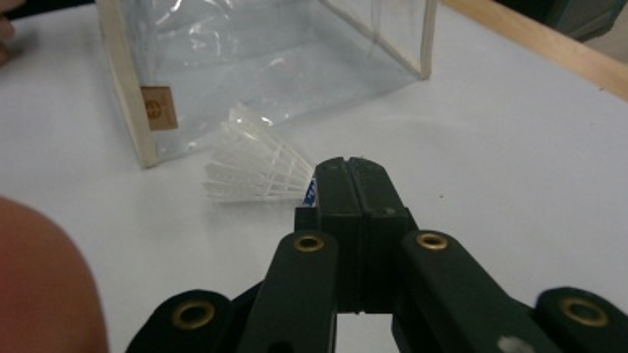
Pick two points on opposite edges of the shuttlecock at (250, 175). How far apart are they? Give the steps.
Real size ≈ 5.2 cm
Endpoints: (232, 201), (278, 136)
Apparent size = √((278 − 232)² + (201 − 136)²) = 80 px
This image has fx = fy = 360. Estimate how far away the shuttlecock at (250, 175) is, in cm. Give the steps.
Distance = focal length × real size / apparent size = 360 × 5.2 / 80 = 23.4 cm
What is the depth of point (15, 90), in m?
0.312
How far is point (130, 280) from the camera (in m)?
0.198
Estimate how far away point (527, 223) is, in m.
0.221
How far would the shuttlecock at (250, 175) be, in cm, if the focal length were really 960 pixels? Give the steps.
Distance = focal length × real size / apparent size = 960 × 5.2 / 80 = 62.4 cm
